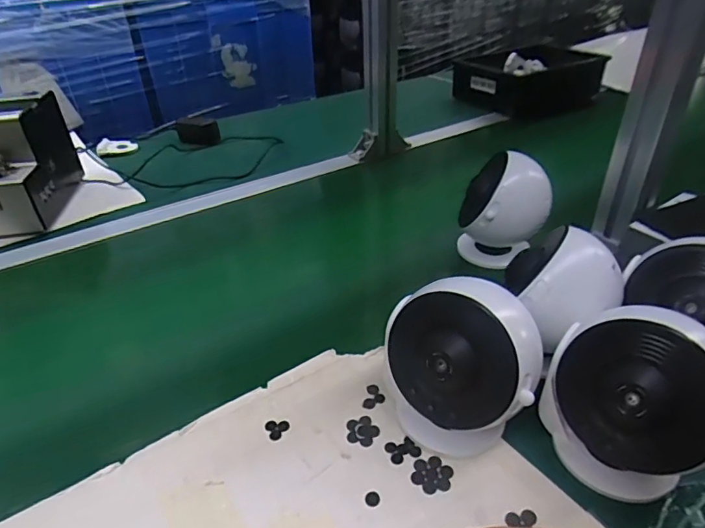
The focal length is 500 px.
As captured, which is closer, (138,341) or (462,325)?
(462,325)

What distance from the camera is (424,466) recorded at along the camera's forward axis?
0.369 m

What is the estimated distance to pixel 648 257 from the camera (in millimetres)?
411

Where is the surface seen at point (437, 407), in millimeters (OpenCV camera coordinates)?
(61, 102, 355)

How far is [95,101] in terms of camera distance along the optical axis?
1.024m

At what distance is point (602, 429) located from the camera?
0.333 m

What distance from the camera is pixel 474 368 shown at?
1.106 ft

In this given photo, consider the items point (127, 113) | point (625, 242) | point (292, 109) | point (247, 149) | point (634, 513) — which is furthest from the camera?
point (292, 109)

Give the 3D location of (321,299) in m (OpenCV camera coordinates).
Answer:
(-0.085, 0.095, 1.339)

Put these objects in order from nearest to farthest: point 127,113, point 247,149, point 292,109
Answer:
point 247,149 → point 127,113 → point 292,109

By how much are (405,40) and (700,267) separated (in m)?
1.254

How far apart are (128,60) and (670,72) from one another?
983 mm

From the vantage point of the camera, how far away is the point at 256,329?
1337mm

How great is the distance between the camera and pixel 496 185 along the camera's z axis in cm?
54.3

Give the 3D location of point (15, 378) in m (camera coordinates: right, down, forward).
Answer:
(-0.767, 0.261, 1.130)

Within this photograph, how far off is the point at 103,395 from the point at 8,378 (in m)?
0.203

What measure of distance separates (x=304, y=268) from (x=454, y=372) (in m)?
0.988

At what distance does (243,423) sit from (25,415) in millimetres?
1060

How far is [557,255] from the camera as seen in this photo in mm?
392

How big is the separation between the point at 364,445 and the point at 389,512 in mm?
56

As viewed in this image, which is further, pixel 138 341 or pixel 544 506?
pixel 138 341

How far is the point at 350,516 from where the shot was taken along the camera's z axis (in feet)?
1.117

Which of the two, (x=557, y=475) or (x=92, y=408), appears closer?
(x=557, y=475)
